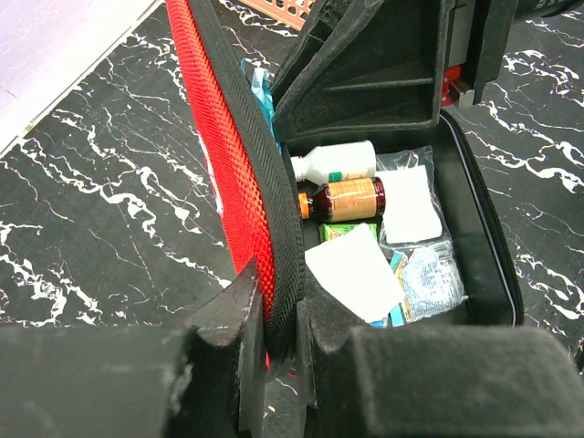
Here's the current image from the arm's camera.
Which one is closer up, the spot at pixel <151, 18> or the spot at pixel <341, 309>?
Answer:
spot at pixel <341, 309>
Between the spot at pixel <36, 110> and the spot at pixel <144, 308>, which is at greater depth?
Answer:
spot at pixel <36, 110>
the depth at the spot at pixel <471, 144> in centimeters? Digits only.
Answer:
45.4
